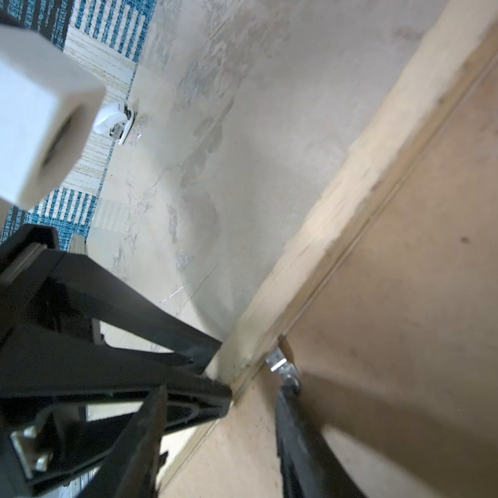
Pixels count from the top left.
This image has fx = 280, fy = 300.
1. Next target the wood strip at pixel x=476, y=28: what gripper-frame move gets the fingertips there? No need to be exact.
7 cm to the right, 10 cm up and 2 cm forward, gripper frame.
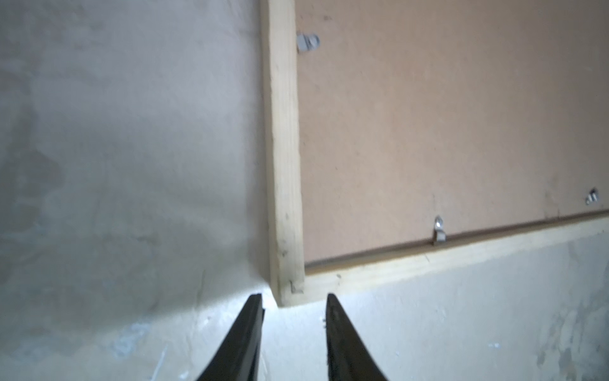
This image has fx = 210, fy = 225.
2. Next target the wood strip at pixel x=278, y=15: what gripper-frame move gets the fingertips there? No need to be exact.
1 cm to the left, 11 cm up and 7 cm forward, gripper frame.
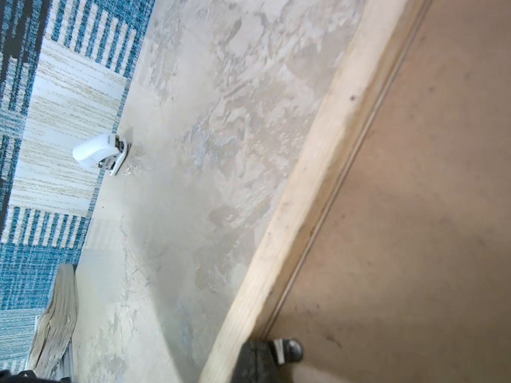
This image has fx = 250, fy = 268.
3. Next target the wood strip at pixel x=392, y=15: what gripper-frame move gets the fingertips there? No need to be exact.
5 cm to the right, 11 cm up and 5 cm forward, gripper frame.
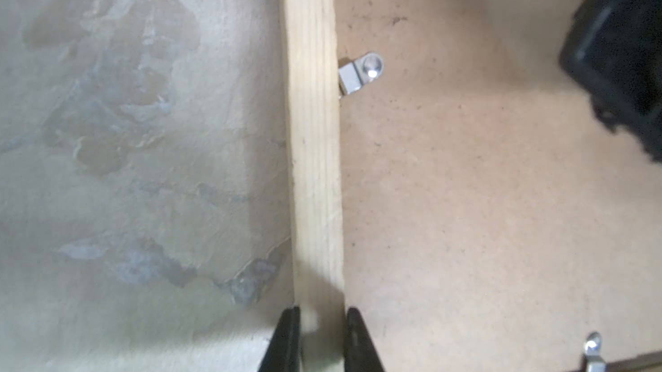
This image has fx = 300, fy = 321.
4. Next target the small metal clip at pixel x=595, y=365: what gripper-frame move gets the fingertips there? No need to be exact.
12 cm to the right, 4 cm down and 1 cm forward, gripper frame.
